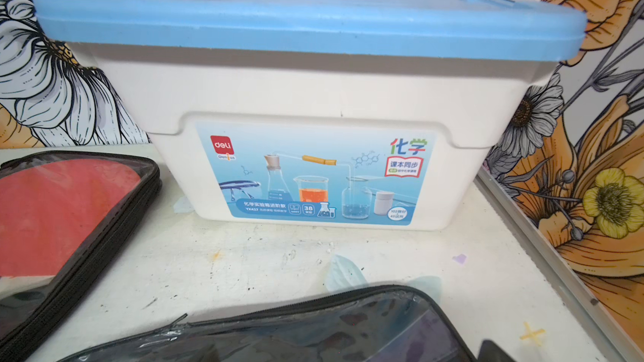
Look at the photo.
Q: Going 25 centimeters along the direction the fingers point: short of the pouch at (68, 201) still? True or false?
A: False.
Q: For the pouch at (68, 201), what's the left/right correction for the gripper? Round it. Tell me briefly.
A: Taken left-right from the claw, the pouch at (68, 201) is located 29 centimeters to the left.
